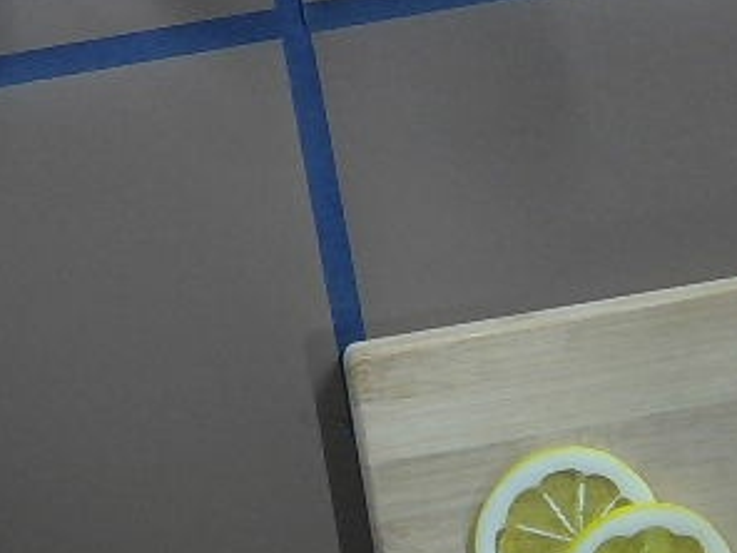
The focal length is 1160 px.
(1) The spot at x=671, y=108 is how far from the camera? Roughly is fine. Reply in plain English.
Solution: Maybe 38 centimetres.
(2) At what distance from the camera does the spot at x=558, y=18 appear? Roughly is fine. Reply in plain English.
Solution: The spot at x=558, y=18 sits about 38 centimetres away.
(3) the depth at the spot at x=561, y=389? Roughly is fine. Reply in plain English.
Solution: Estimated at 37 centimetres.
